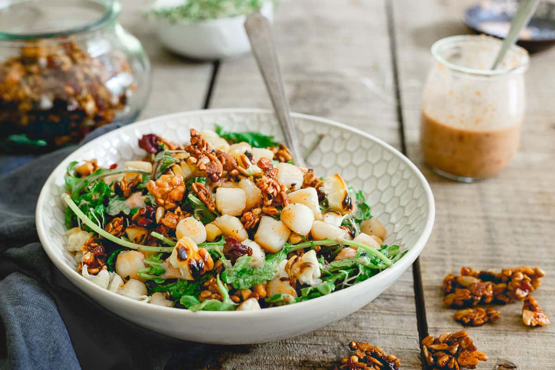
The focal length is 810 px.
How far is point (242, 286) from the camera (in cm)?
36.4
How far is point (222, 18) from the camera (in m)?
0.635
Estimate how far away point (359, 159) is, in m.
0.462
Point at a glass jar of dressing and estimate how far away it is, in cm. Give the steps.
Position in the image: (472, 107)
Opposite edges: (462, 181), (482, 36)
Size in the image = sqrt((482 - 462)^2 + (181 - 36)^2) = 146 px
Real size ≈ 9.0 cm
Depth = focal length * real size / size in the image = 810 * 9.0 / 146 = 49.9 cm
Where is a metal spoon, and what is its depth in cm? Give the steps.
Position in the image: (272, 78)
Opposite edges: (252, 14), (300, 166)
Size in the image = sqrt((300 - 252)^2 + (166 - 14)^2) = 159 px
Real size ≈ 9.5 cm
Depth = focal length * real size / size in the image = 810 * 9.5 / 159 = 48.4 cm
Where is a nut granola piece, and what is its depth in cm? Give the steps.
Position in the image: (499, 281)
Opposite edges: (444, 281), (540, 281)
Size in the image = 540 - 444 = 96 px
Real size ≈ 5.0 cm
Depth = focal length * real size / size in the image = 810 * 5.0 / 96 = 42.2 cm
